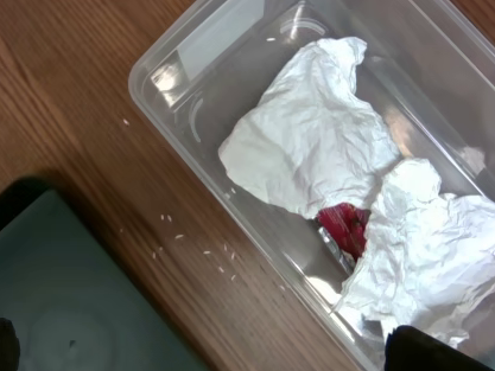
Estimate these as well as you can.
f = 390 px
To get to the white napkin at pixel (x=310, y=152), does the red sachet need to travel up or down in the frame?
up
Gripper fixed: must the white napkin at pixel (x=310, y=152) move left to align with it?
yes
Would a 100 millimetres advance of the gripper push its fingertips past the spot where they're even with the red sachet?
no
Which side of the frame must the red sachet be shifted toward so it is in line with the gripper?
left
